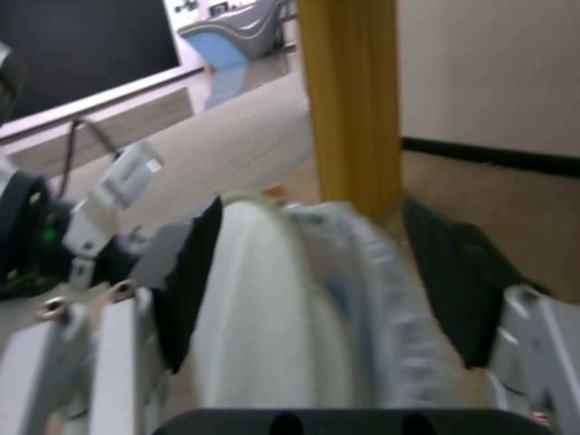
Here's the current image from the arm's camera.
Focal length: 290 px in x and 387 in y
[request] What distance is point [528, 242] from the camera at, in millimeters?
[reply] 757
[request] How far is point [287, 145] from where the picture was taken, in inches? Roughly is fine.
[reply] 73
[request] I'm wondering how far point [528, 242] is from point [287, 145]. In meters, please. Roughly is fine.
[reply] 1.32
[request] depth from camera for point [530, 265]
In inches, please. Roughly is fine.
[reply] 28
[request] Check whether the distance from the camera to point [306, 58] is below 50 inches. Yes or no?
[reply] yes
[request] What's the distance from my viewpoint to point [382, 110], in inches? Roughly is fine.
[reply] 38
